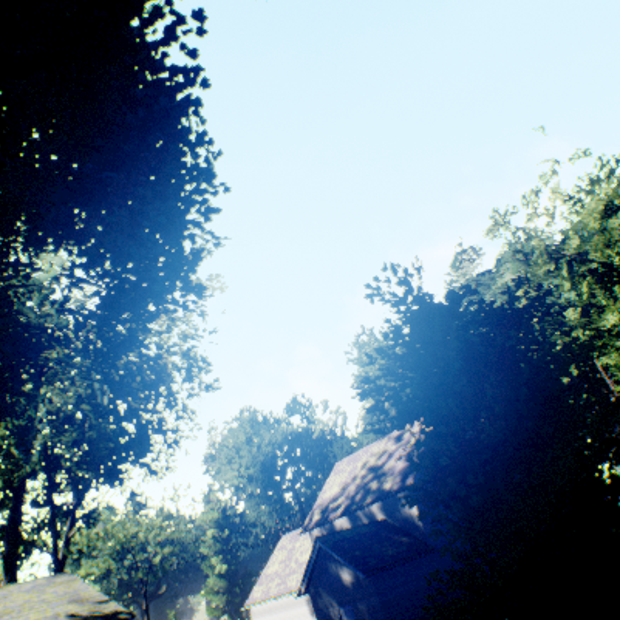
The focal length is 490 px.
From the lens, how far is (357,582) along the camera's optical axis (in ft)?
82.1

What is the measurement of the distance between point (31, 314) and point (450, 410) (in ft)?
48.7

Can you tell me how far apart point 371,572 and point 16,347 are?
744 inches

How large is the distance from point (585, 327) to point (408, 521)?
16.1 meters

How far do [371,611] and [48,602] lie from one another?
15.4 m

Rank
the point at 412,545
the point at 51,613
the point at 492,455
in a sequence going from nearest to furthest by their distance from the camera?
the point at 492,455
the point at 51,613
the point at 412,545

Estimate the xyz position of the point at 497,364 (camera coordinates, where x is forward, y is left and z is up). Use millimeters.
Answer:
(9359, -3505, -1020)

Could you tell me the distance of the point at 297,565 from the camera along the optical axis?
38.6m

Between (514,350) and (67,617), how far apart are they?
14.0 metres

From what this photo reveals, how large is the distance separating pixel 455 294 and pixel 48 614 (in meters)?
14.5

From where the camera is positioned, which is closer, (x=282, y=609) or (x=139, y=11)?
(x=139, y=11)

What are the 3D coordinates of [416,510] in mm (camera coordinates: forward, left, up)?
(28679, -6146, -11602)

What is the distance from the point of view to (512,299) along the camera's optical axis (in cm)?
1002

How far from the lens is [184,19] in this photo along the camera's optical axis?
1054cm

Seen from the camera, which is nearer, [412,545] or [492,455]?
[492,455]

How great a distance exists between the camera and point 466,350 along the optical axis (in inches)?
389

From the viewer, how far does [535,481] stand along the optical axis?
28.5 ft

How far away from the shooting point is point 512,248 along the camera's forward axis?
210ft

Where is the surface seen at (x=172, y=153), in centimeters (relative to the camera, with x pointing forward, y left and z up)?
(1004, 281, 318)

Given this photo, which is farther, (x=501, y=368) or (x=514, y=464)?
(x=501, y=368)

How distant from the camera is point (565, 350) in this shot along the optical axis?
8.36 metres

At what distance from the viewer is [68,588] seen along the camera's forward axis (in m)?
16.5

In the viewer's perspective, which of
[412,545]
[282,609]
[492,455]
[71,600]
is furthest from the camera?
[282,609]
